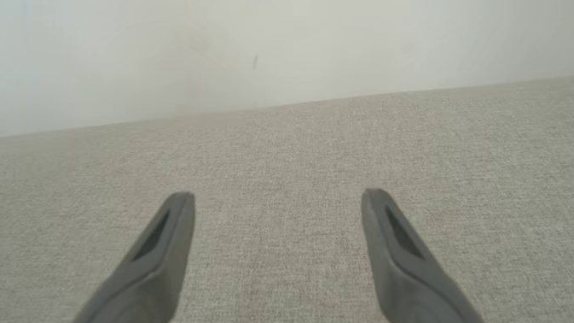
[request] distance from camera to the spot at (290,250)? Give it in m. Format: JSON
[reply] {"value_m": 0.187}
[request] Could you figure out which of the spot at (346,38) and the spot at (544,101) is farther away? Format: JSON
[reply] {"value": "spot at (346,38)"}
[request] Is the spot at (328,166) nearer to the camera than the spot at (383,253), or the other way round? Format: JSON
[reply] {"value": "spot at (383,253)"}
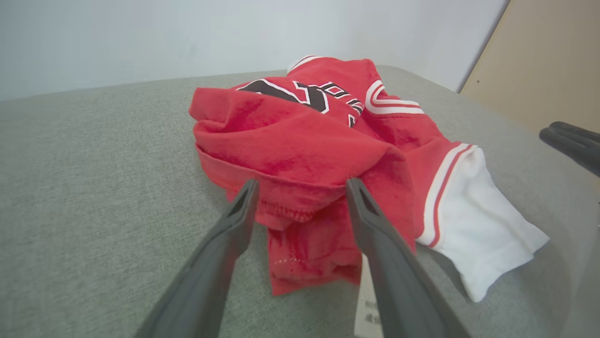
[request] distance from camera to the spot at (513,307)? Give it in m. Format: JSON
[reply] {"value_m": 0.151}
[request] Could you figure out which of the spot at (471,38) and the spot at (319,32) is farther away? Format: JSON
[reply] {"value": "spot at (471,38)"}
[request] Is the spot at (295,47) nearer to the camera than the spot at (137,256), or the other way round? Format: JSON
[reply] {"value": "spot at (137,256)"}
